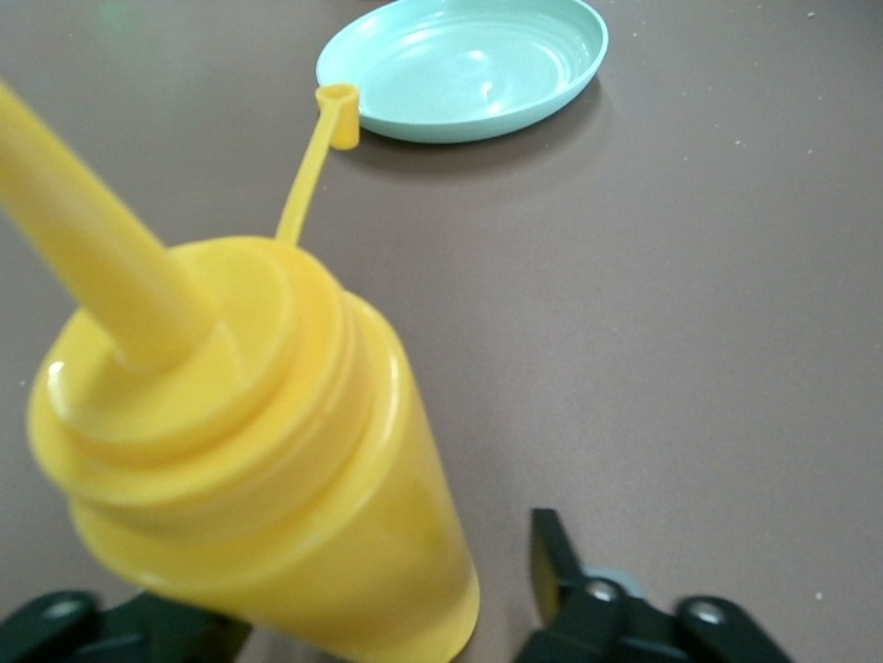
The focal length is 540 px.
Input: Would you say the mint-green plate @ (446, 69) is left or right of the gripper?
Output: right
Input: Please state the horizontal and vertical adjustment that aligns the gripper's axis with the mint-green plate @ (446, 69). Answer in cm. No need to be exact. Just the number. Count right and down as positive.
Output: 1, -22
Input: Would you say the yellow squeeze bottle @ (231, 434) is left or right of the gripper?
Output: left
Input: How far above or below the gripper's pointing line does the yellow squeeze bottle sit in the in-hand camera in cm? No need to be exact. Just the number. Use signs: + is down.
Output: -6
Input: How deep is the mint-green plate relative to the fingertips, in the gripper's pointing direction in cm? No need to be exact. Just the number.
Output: 25
